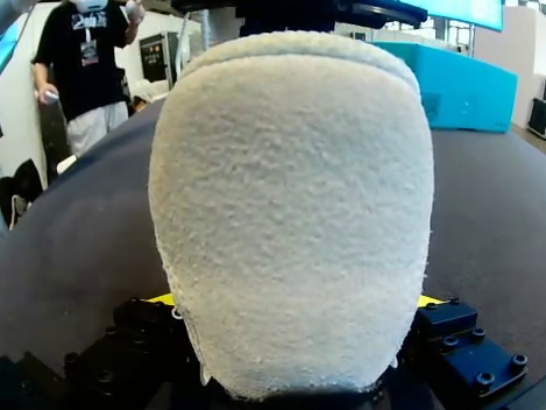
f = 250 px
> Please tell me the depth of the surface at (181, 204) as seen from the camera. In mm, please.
52
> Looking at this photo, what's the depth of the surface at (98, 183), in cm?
28.0
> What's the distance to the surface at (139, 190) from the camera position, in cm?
24.7
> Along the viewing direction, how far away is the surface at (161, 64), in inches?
153.0
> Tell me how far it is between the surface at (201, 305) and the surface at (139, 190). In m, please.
0.238
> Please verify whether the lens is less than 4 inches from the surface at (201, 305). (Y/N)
Y
